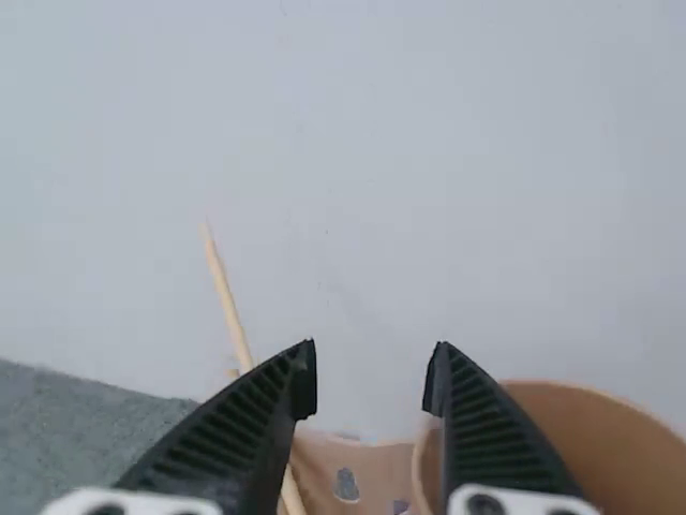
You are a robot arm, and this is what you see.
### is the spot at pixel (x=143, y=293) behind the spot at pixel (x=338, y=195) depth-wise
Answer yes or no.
Yes

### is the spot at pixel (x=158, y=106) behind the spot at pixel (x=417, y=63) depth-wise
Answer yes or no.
Yes

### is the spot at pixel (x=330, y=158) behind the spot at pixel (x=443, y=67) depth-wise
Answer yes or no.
Yes

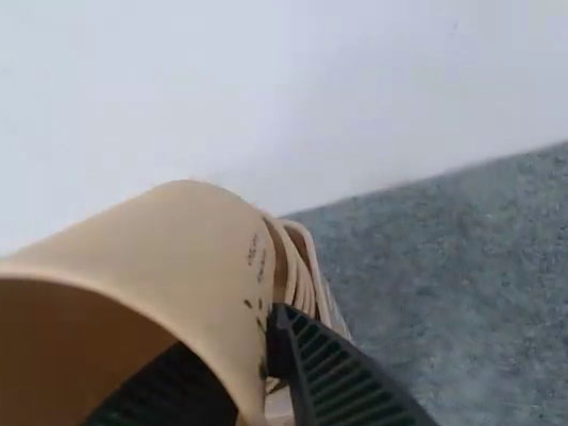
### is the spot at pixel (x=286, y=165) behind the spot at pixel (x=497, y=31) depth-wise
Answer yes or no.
Yes

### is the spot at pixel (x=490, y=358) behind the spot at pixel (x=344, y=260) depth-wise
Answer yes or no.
No

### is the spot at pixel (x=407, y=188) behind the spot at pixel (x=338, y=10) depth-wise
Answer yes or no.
Yes

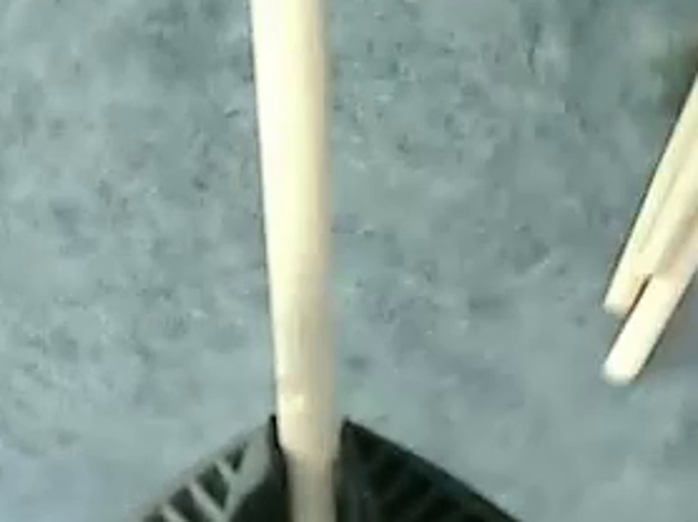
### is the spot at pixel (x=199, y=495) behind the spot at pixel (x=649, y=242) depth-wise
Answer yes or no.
No

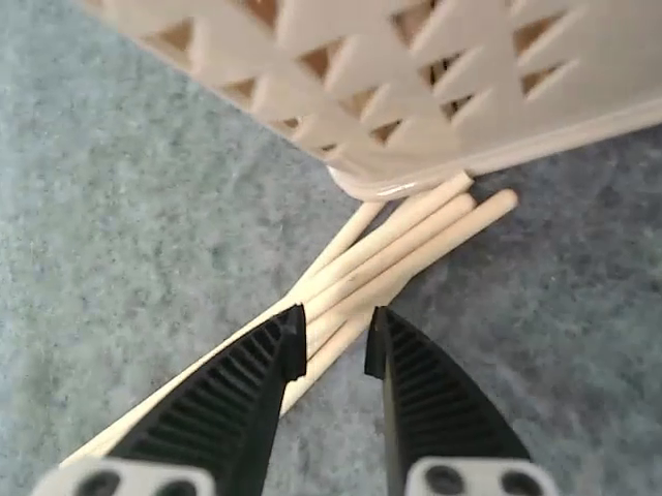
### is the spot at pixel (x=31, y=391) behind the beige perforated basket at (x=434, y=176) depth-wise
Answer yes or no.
Yes

